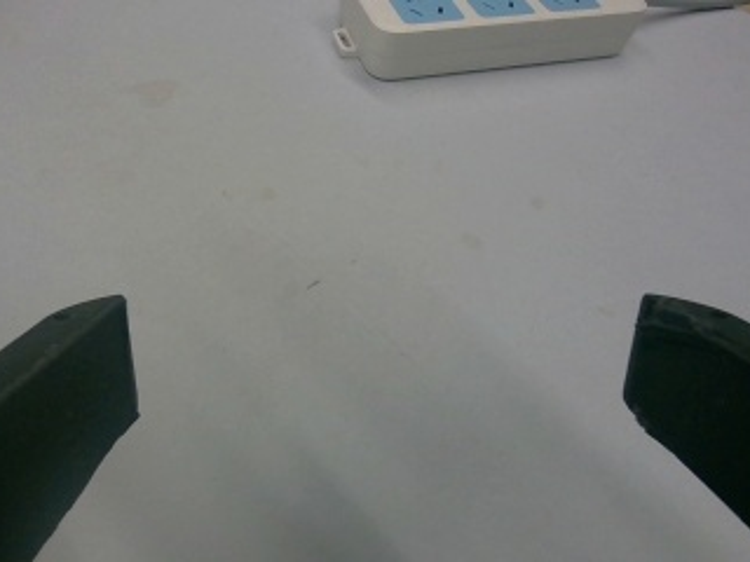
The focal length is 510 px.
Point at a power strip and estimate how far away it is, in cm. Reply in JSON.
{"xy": [413, 38], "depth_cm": 25.3}
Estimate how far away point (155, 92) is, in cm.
25.1
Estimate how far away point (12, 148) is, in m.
0.222
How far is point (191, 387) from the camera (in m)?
0.168
